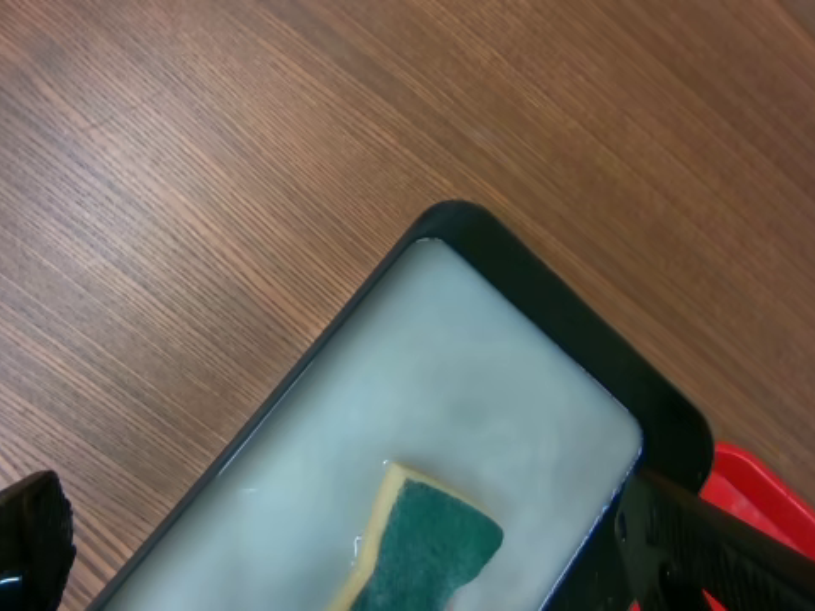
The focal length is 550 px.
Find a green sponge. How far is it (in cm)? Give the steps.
Location: (433, 540)
Endpoints: (363, 536), (469, 581)
Span in pixels = √((469 - 363)² + (581 - 536)²) = 115 px
Actual span ≈ 5.1 cm
Depth = focal length × actual span / span in pixels = 550 × 5.1 / 115 = 24.4 cm
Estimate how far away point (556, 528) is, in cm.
28.3
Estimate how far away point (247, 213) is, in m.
0.28
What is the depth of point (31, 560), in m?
0.08
